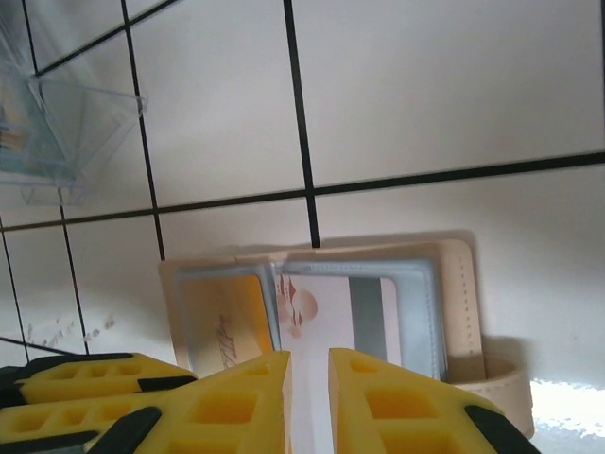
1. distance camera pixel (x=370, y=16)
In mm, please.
133
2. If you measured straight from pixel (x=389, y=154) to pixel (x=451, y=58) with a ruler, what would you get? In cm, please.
3.7
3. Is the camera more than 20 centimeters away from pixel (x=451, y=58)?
no
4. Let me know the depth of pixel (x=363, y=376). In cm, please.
7.4
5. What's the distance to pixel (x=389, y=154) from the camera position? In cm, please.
13.6
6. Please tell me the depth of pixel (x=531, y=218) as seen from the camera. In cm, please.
11.6
